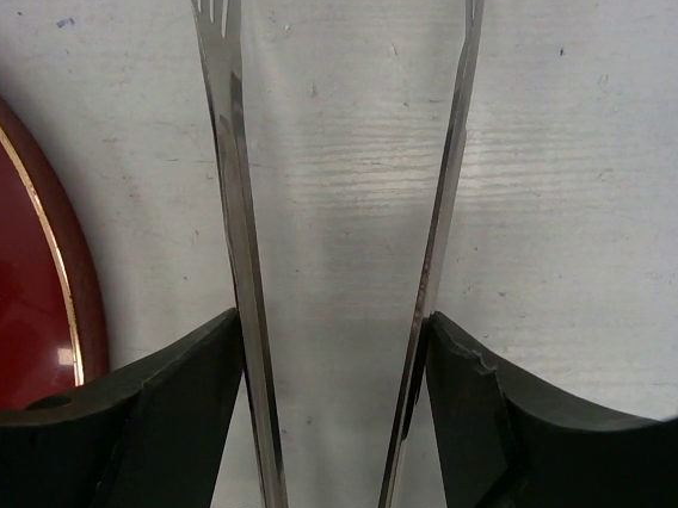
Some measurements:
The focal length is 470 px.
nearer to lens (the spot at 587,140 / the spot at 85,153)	spot at 587,140
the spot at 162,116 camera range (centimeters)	17.2
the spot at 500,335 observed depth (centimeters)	16.0
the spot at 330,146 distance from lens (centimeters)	16.4
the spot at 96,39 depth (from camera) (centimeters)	17.4
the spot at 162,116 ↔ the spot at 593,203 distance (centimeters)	15.3
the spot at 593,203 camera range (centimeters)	15.2
